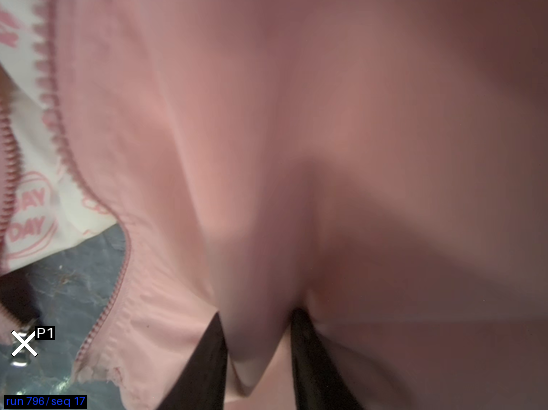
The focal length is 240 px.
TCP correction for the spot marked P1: 15.4 cm to the left, then 7.2 cm down
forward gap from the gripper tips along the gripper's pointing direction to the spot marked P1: 4.0 cm
